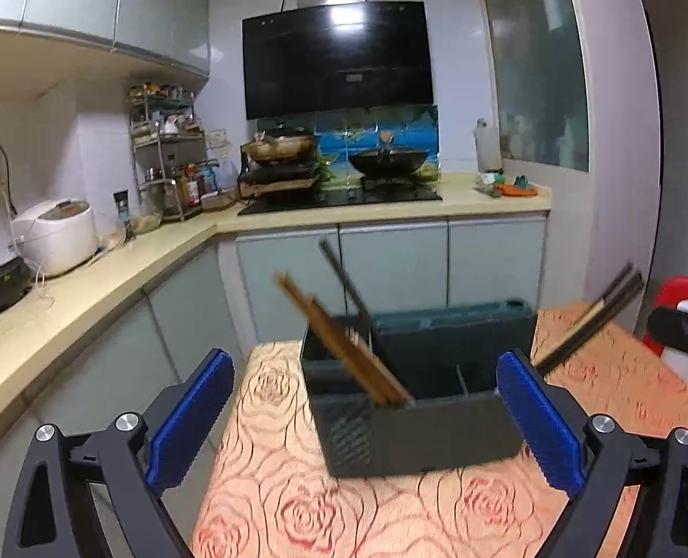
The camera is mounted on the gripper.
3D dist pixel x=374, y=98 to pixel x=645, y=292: 136.7 cm
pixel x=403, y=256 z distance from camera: 112.7 cm
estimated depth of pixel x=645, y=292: 84.1 cm
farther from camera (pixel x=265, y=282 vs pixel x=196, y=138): Pixel x=196, y=138
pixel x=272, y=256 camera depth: 115.4 cm
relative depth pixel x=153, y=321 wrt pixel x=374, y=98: -56.9 cm
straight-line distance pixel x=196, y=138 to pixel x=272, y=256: 78.7 cm
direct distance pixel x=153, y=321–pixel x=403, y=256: 80.3 cm
